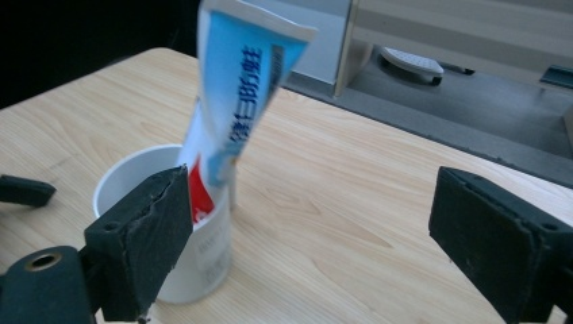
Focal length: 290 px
The image puts the cup at (208, 255) at a depth of 184 millimeters.
The distance between the lens and pixel (322, 73) is 1478 millimeters.
Relative to the camera, pixel (122, 46) sits at a depth of 1442 millimeters.
The direct distance between pixel (406, 301) and the tube at (237, 101) works out to 207 millimeters.
Of pixel (296, 120) and the tube at (237, 101), the camera is farther from pixel (296, 120).
Going straight from the cup at (208, 255) to pixel (254, 262) covers 72 millimeters.
From the lens, pixel (406, 301) is about 232 millimeters away.
The estimated depth of pixel (254, 262) from the camera is 247 millimeters.
